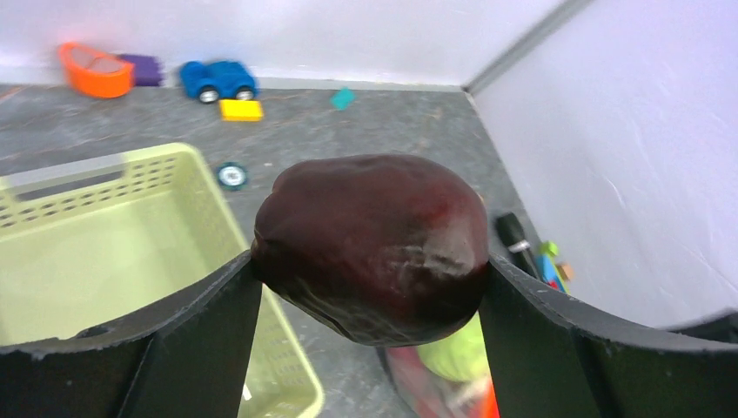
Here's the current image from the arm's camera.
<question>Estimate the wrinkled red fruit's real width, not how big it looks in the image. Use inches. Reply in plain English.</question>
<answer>The wrinkled red fruit is approximately 3.0 inches in width.</answer>
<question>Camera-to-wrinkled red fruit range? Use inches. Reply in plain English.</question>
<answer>Seen from the camera, the wrinkled red fruit lies at a depth of 4.1 inches.</answer>
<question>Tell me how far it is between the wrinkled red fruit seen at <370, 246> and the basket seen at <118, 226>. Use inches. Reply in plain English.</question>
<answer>The wrinkled red fruit seen at <370, 246> and the basket seen at <118, 226> sit about 15.2 inches from each other.</answer>
